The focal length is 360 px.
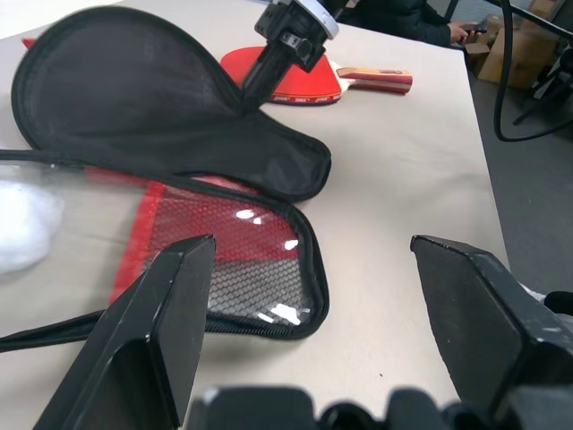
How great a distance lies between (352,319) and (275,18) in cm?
22.6

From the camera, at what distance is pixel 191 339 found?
7.6cm

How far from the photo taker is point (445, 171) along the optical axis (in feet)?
1.122

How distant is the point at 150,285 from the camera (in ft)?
0.224

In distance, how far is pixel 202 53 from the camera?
1.017 ft

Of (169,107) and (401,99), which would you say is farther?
(401,99)

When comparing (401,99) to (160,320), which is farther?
(401,99)

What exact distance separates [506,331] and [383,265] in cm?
18.1

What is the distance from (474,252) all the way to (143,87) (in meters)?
0.299

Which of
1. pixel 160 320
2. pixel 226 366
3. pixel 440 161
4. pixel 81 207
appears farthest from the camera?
pixel 440 161

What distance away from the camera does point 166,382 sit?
0.206 feet

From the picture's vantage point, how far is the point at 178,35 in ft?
0.980

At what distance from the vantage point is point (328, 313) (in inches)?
7.89

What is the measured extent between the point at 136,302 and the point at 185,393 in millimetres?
23

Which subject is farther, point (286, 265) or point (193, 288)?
point (286, 265)

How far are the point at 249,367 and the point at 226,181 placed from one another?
13.9cm

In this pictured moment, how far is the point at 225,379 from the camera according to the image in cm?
17.0

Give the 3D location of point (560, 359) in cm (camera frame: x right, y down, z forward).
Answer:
(4.5, 2.4, 5.8)

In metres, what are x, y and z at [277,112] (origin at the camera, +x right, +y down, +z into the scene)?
(-0.011, -0.109, 0.373)

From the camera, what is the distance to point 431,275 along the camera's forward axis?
93 mm

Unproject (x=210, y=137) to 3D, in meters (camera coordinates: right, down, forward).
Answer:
(-0.067, -0.068, 0.306)

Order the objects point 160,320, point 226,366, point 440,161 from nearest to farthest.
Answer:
1. point 160,320
2. point 226,366
3. point 440,161
